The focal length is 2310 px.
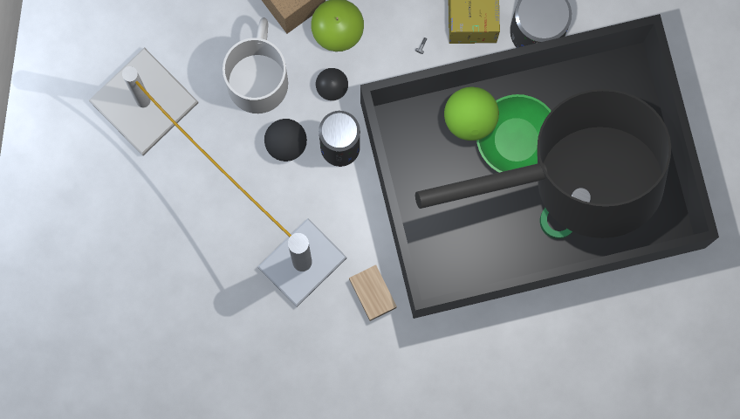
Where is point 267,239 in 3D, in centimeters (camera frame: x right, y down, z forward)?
(-13.6, 4.0, 306.7)

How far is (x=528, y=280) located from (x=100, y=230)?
57.8cm

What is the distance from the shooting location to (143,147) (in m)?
3.068

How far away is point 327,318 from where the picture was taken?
3053mm

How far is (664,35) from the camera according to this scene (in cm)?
298.5

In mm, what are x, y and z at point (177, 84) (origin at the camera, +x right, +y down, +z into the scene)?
(-257, -167, 3080)

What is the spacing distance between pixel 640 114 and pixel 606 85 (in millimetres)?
123

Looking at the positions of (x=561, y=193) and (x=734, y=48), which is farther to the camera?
(x=734, y=48)

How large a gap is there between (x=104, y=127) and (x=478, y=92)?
507 millimetres

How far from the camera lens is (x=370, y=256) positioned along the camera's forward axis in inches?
120.65

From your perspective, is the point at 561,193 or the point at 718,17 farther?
the point at 718,17

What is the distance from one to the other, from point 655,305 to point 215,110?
64.2 centimetres

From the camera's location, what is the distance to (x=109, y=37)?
310.4 centimetres

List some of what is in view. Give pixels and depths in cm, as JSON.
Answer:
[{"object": "can", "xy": [539, 21], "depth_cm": 299.7}, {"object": "ball", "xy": [285, 140], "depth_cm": 302.8}]

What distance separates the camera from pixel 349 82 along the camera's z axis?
10.160 feet

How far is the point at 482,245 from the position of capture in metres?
3.064

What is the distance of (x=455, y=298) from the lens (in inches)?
115.63
